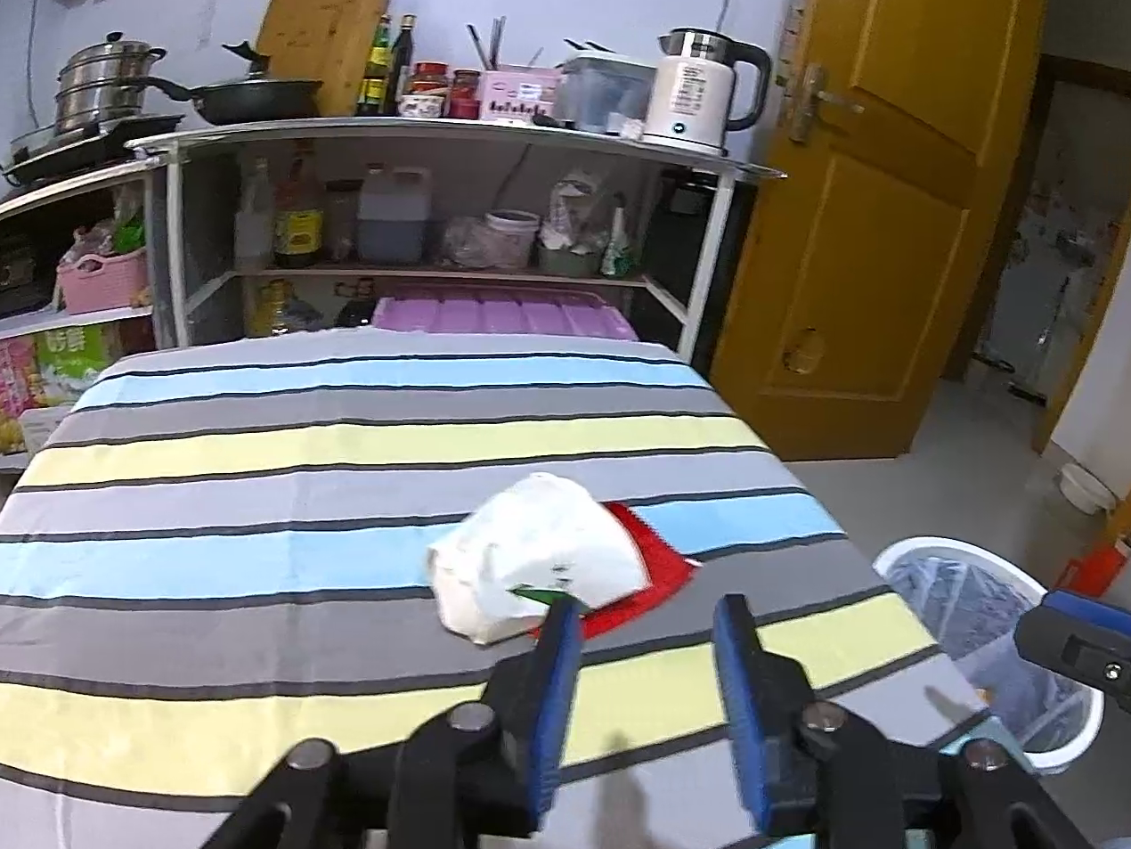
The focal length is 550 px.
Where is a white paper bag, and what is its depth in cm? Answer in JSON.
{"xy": [541, 534], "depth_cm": 24.0}
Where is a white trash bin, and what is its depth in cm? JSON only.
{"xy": [965, 595], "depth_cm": 45.5}
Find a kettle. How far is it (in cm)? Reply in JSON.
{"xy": [688, 112], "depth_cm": 79.5}
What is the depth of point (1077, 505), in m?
1.749
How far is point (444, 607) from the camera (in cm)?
22.4
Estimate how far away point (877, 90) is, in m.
0.908
